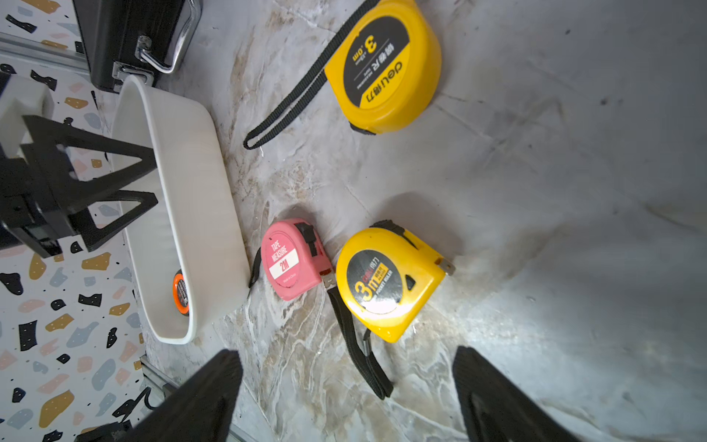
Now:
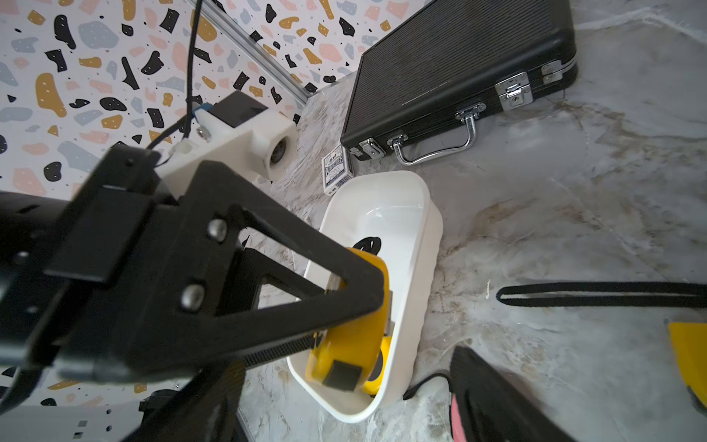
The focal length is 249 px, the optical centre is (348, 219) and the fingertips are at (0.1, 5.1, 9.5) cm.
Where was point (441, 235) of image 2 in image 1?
[214, 124]
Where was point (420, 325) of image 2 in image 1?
[233, 219]
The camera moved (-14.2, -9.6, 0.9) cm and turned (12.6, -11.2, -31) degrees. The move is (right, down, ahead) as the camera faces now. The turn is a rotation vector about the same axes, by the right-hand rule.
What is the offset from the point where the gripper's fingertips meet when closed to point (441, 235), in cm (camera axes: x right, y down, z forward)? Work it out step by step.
Match in image 1: (214, 124)
Lens distortion: small
Corrected for the turn = (214, 124) rotated by (-12.6, 11.2, 31) degrees = (321, 149)
Shift in x = 321 - 441 = -120 px
Pixels from centre = 321 - 348 = -27 px
Depth = (focal length * move right - pixels from centre * move ahead) / shift = (249 * (-14.2) - (-27) * 0.9) / (-120) = (-3535.8 - (-24.3)) / (-120) = -3511.5 / (-120) = 29.3 cm
Right of the camera = (x - centre x) * depth / focal length = (441 - 348) * 29.3 / 249 = 10.9 cm
Down from the camera = (y - centre y) * depth / focal length = (235 - 219) * 29.3 / 249 = 1.9 cm
From the fingertips = (right, down, depth) - fingertips = (10.9, 1.9, 29.3) - (0.1, 5.1, 9.5) = (10.8, -3.2, 19.8) cm
Between the fingers? no
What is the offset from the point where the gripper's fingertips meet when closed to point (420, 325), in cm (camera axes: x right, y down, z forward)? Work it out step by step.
Match in image 1: (233, 219)
Lens distortion: small
Corrected for the turn = (233, 219) rotated by (-12.6, 11.2, 31) degrees = (287, 227)
Shift in x = 287 - 420 = -133 px
Pixels from centre = 287 - 348 = -61 px
Depth = (focal length * move right - pixels from centre * move ahead) / shift = (249 * (-14.2) - (-61) * 0.9) / (-133) = (-3535.8 - (-54.9)) / (-133) = -3480.9 / (-133) = 26.2 cm
Right of the camera ~ 7.7 cm
Down from the camera ~ 10.4 cm
From the fingertips = (right, down, depth) - fingertips = (7.7, 10.4, 26.2) - (0.1, 5.1, 9.5) = (7.6, 5.3, 16.7) cm
Between the fingers? no
